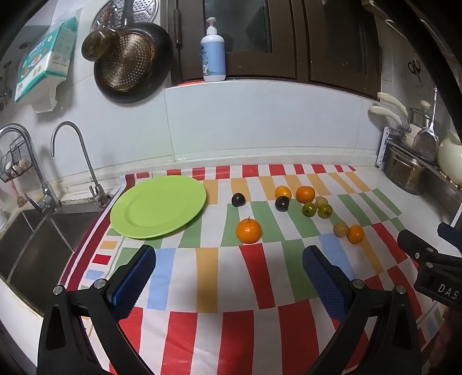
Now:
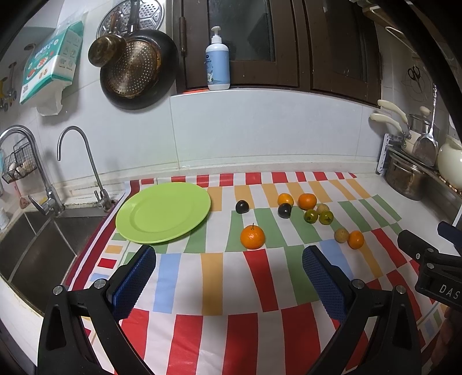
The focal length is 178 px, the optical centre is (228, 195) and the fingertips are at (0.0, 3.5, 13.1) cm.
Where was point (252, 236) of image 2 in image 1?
[248, 229]
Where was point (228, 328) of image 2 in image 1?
[224, 326]
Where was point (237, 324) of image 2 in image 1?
[233, 322]
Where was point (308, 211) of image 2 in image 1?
[307, 204]
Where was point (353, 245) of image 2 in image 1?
[353, 240]
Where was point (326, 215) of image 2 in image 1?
[324, 209]
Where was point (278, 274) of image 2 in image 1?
[275, 270]
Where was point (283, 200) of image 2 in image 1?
[280, 192]
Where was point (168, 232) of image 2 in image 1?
[163, 227]
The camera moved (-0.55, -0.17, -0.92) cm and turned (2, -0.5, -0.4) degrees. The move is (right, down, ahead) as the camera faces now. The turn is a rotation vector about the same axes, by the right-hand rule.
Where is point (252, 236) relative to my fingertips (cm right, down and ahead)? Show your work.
Same point in image 1: (248, 229)
Lens distortion: small
Corrected for the turn = (248, 229) rotated by (-2, 0.5, 0.4) degrees = (249, 236)
Parallax in x = 249 − 252 = -3 px, too small to triangulate
Estimated depth ≈ 27.3 cm
Right of the camera = (x − centre x) × depth ÷ focal length = (252 − 228) × 27.3 ÷ 178 = 3.7 cm
Down from the camera = (y − centre y) × depth ÷ focal length = (236 − 195) × 27.3 ÷ 178 = 6.3 cm
Offset = (right, down, depth) − fingertips = (3.7, 6.3, 27.3) − (0.0, 3.5, 13.1) = (3.7, 2.8, 14.2) cm
Between the fingers? no
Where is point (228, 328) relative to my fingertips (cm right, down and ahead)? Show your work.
Same point in image 1: (224, 326)
Lens distortion: too large to triangulate
Estimated depth ≈ 17.1 cm
Right of the camera ≈ 0.0 cm
Down from the camera ≈ 16.1 cm
Offset = (right, down, depth) − fingertips = (0.0, 16.1, 17.1) − (0.0, 3.5, 13.1) = (0.0, 12.6, 4.0) cm
Between the fingers? no
